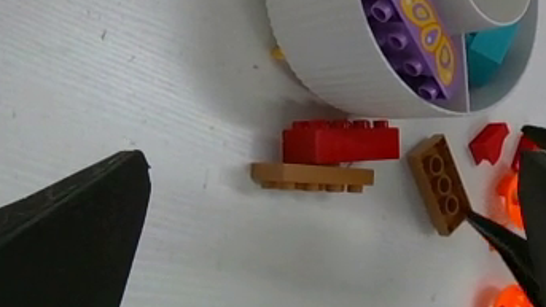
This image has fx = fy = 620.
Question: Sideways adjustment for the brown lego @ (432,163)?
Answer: right: 6.0 centimetres

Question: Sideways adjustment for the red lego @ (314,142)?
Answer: left: 1.4 centimetres

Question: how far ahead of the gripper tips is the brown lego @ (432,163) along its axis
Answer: 14.9 centimetres

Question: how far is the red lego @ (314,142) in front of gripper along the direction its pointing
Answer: 11.0 centimetres

